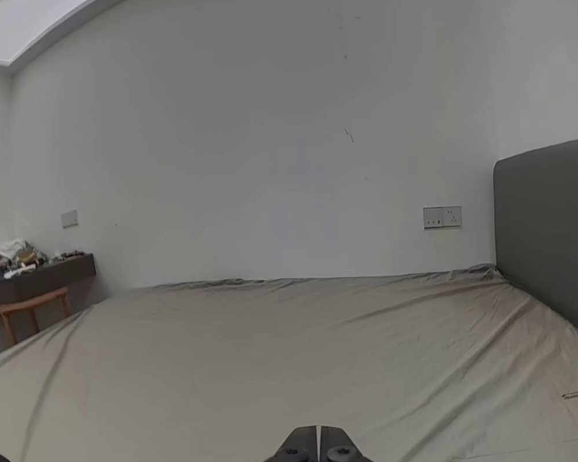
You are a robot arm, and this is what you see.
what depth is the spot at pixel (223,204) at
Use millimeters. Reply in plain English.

The spot at pixel (223,204) has a depth from the camera of 1628 millimeters.

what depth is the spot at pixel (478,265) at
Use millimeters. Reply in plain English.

The spot at pixel (478,265) has a depth from the camera of 1342 millimeters.

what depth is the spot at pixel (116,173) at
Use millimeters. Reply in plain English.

The spot at pixel (116,173) has a depth from the camera of 1781 millimeters.

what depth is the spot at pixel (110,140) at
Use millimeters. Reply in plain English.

The spot at pixel (110,140) has a depth from the camera of 1775 millimeters.

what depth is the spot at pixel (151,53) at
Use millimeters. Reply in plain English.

The spot at pixel (151,53) has a depth from the camera of 1660 millimeters.

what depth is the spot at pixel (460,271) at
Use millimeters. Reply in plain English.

The spot at pixel (460,271) has a depth from the camera of 1366 millimeters.

